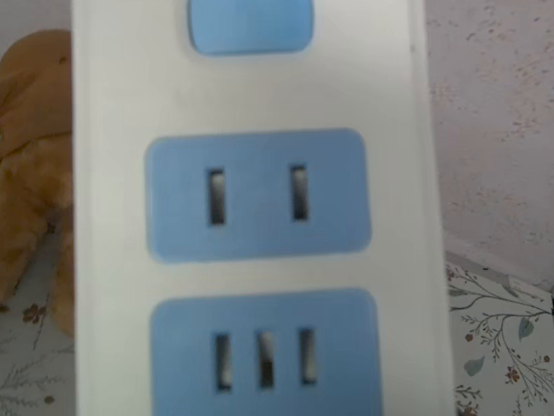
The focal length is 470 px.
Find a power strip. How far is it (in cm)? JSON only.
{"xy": [292, 188], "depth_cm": 7.6}
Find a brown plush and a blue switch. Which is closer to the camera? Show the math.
Brown plush: pixel (17, 106), depth ~ 41.4 cm
Blue switch: pixel (250, 12), depth ~ 7.8 cm
Depths: 7.8 < 41.4
Answer: blue switch
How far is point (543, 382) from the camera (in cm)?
47.3
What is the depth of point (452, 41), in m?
0.449
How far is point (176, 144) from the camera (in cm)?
7.6
